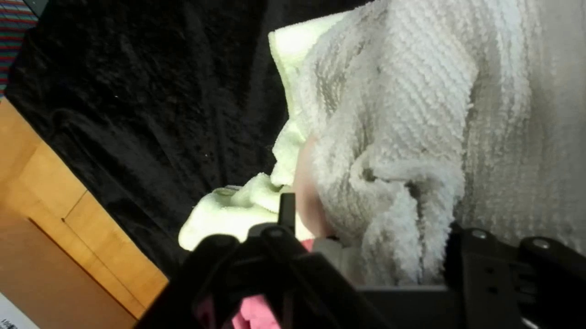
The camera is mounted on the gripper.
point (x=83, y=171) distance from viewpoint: 37.3 cm
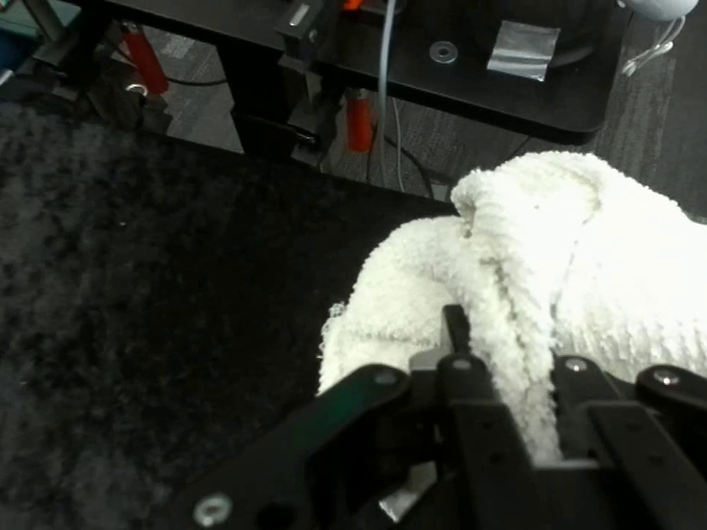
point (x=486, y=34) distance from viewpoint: 37.7 cm
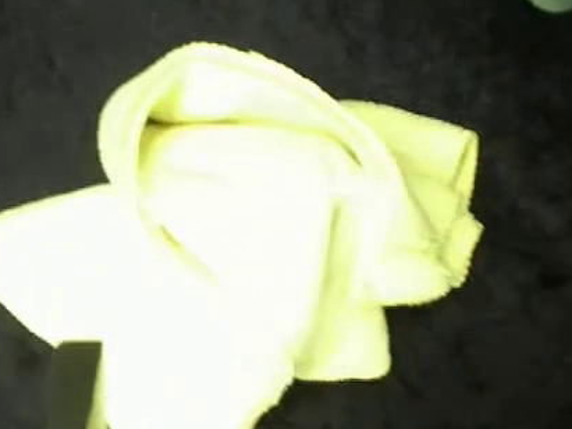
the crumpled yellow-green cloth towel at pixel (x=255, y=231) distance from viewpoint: 33.0 cm
